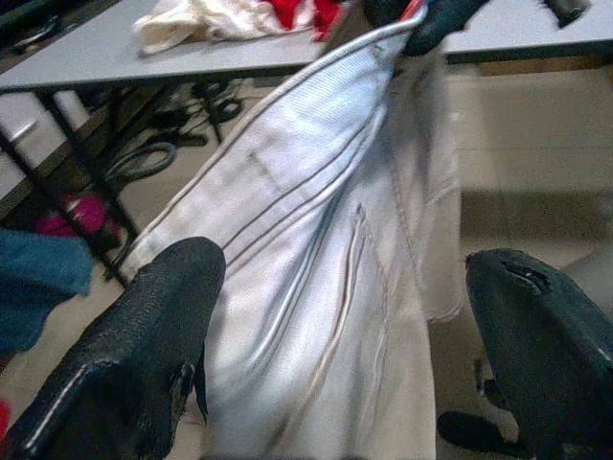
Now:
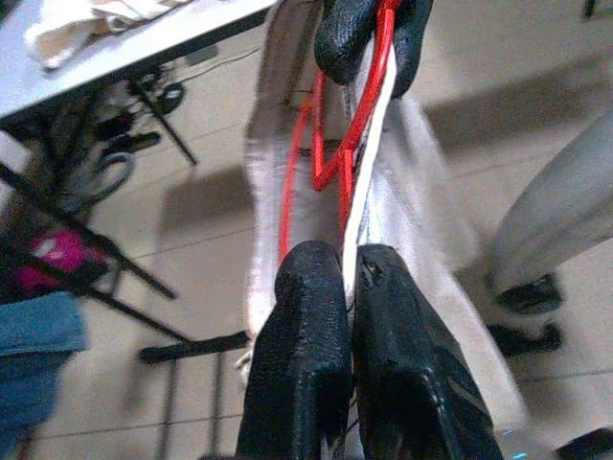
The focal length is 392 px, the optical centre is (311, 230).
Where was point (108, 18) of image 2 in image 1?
[210, 27]
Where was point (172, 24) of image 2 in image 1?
[259, 49]
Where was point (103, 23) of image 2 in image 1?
[204, 30]
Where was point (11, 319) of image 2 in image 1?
[33, 250]
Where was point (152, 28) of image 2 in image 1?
[242, 47]
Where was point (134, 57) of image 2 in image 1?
[220, 65]
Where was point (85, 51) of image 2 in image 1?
[180, 48]
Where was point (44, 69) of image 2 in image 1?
[139, 53]
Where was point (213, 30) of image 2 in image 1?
[294, 63]
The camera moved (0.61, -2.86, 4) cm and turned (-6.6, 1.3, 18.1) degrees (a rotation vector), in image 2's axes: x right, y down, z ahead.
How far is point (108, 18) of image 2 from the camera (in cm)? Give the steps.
Same point in image 1: (210, 27)
Lens distortion: small
Corrected for the turn = (210, 27) rotated by (6.6, -1.3, -18.1) degrees = (124, 12)
Parallax in x = 124 - 108 = 16 px
Pixels from centre = 124 - 311 = -187 px
Depth = (focal length · move right - pixels from centre · move ahead) / parallax = (392 · 0.61 - (-187) · 4) / 16 = (239.12 - (-748)) / 16 = 987.12 / 16 = 61.7 cm
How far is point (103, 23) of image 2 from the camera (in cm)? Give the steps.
Same point in image 1: (204, 30)
Lens distortion: small
Corrected for the turn = (204, 30) rotated by (6.6, -1.3, -18.1) degrees = (119, 17)
Parallax in x = 119 - 103 = 16 px
Pixels from centre = 119 - 311 = -192 px
Depth = (focal length · move right - pixels from centre · move ahead) / parallax = (392 · 0.61 - (-192) · 4) / 16 = (239.12 - (-768)) / 16 = 1007.12 / 16 = 62.9 cm
